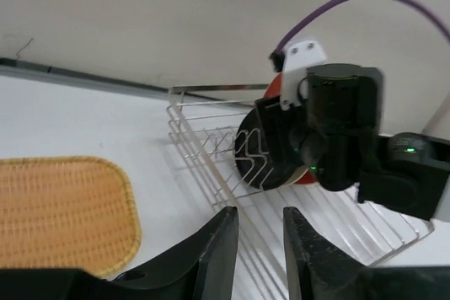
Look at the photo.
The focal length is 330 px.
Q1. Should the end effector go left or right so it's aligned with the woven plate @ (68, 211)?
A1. left

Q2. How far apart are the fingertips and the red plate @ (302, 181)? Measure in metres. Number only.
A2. 0.427

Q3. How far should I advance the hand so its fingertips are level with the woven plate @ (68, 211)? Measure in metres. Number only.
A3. 0.152

